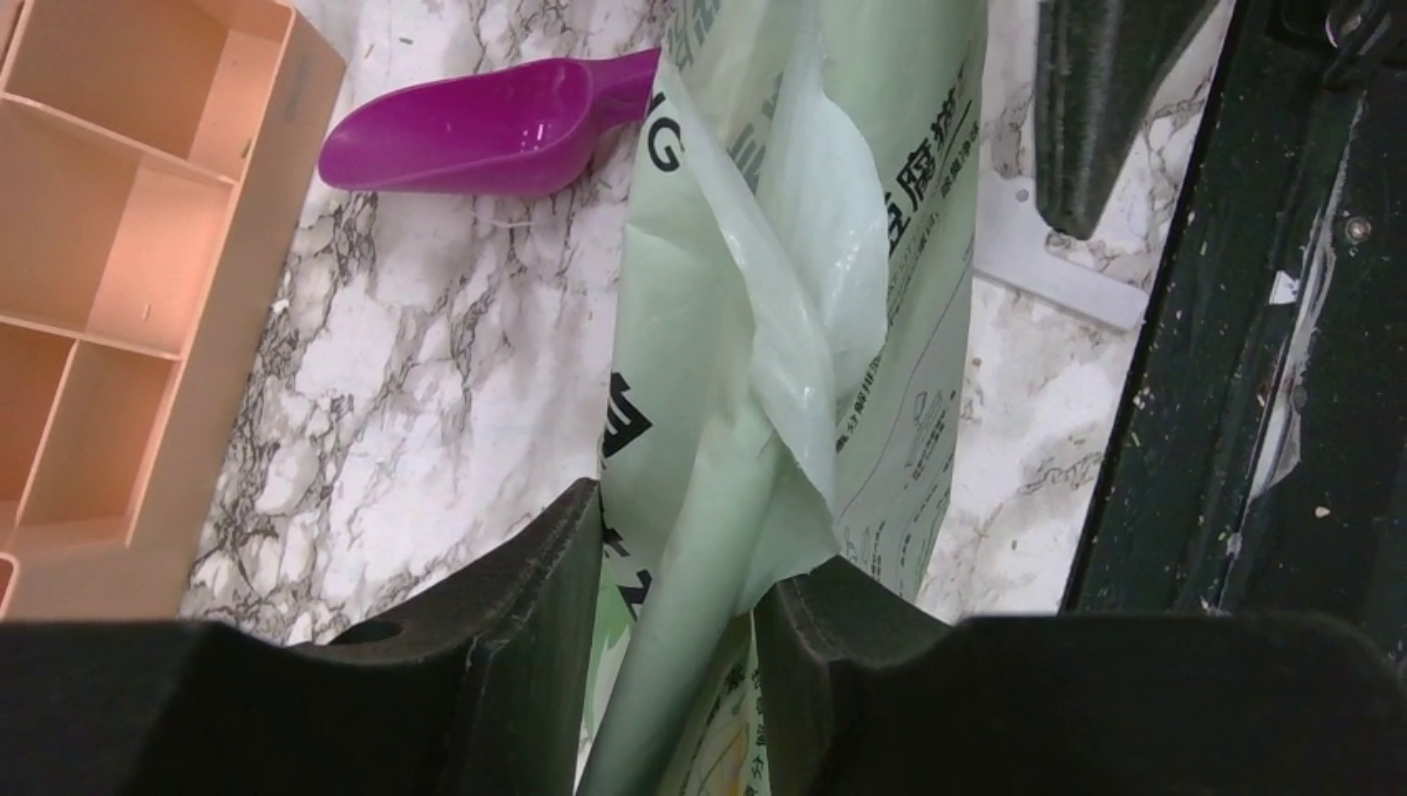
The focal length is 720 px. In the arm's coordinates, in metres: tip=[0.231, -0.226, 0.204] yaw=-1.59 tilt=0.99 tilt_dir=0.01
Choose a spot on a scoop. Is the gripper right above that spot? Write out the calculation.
Scoop: at (485, 133)
Where the gripper would land: (706, 492)
Error right in the image: about -0.100 m
Error up in the image: about 0.163 m
Image right, in the arm's axes = (cos(yaw), sin(yaw)) = (cos(-1.59), sin(-1.59)) = (-0.019, -1.000)
Image up, in the arm's axes = (-sin(yaw), cos(yaw)) = (1.000, -0.019)
Move = error right * image right + error up * image up = -0.100 * (-0.019, -1.000) + 0.163 * (1.000, -0.019) = (0.165, 0.097) m
Target = tip + move = (0.231, -0.226) + (0.165, 0.097) = (0.396, -0.129) m
Distance to move = sqrt(0.165^2 + 0.097^2) = 0.191 m
Lined up (within 0.02 m)? 0.191 >= 0.02, so no
